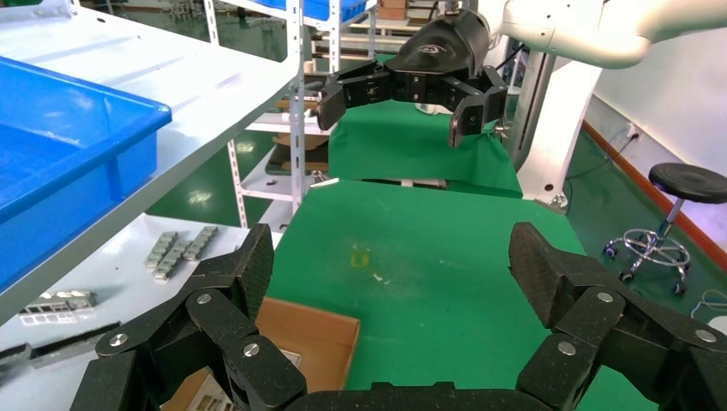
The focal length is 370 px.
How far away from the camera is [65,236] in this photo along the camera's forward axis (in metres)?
0.286

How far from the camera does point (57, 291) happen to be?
0.737 metres

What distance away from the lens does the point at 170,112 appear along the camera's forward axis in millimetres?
361

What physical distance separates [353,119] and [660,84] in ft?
8.750

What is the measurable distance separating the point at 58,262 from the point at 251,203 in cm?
205.1

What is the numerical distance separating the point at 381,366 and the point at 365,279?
0.564 feet

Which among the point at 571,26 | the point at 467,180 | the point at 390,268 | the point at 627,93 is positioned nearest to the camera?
the point at 571,26

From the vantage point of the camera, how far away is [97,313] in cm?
70.8

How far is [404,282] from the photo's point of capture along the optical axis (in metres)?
0.652

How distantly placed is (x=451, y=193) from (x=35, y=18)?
90.5 centimetres

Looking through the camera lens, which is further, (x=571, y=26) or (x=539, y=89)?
(x=539, y=89)

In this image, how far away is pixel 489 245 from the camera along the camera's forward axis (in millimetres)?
754

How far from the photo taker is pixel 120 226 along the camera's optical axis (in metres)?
0.331

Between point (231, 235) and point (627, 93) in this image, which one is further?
point (627, 93)

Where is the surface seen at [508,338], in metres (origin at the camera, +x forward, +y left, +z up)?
(0.563, -0.219, -0.195)

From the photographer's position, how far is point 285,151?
6.968 ft

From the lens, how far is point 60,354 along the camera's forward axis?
61.9 cm

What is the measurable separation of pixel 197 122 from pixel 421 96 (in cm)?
30.8

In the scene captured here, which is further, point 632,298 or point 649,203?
point 649,203

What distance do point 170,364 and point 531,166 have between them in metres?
1.980

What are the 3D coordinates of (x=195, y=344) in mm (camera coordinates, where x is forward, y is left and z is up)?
(101, 46, -37)

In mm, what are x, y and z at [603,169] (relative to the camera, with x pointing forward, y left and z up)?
(3045, -1970, 331)

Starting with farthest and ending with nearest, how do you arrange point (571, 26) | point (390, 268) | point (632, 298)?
point (390, 268)
point (571, 26)
point (632, 298)
